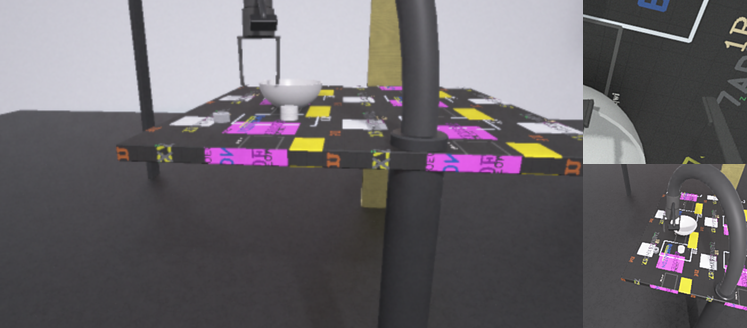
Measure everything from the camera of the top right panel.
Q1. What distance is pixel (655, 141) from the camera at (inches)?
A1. 11.4 inches

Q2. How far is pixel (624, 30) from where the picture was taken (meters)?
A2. 0.197 meters

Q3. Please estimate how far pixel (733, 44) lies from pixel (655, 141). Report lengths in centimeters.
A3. 14.7 centimeters

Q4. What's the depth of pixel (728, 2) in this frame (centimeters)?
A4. 19.0 centimeters

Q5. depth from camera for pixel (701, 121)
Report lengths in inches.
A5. 10.7 inches

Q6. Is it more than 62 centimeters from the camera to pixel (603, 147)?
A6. no

